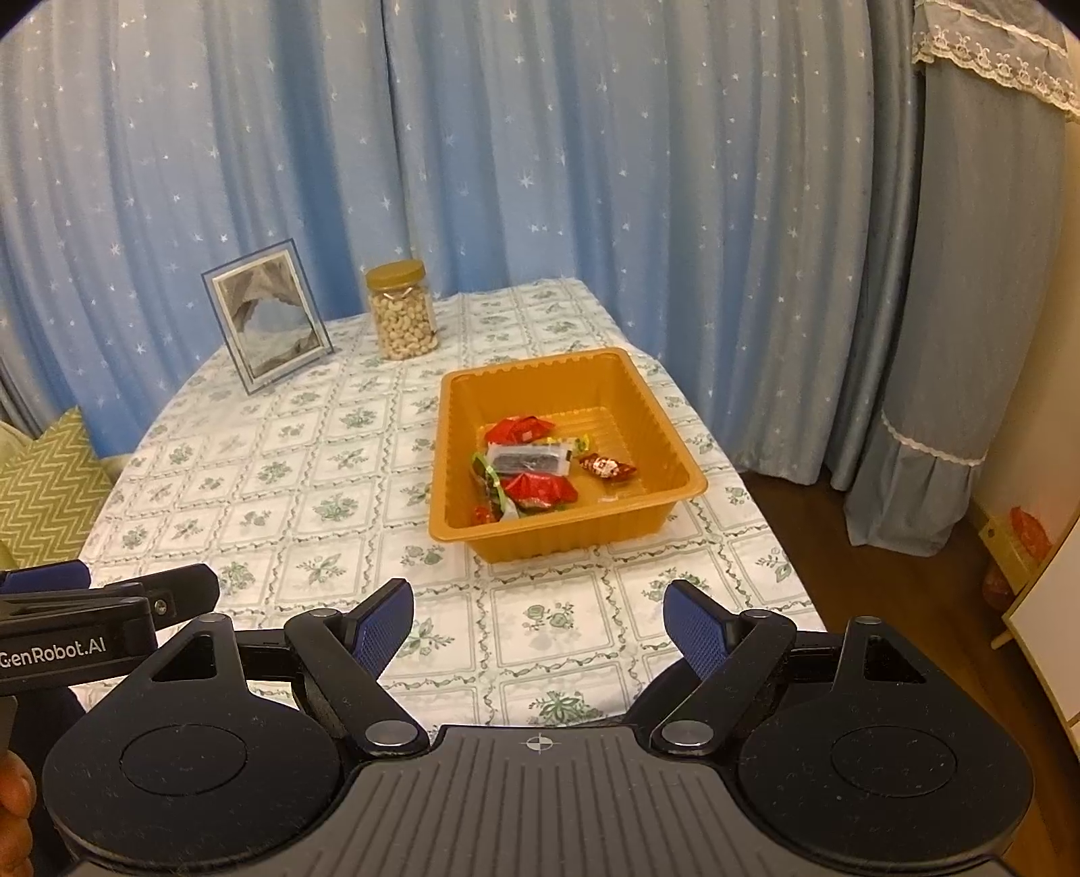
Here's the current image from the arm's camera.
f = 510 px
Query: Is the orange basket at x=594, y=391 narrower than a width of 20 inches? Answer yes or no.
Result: yes
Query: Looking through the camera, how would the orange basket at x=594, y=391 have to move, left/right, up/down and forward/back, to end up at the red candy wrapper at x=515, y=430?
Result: left by 3.5 inches, down by 1.9 inches and back by 1.8 inches
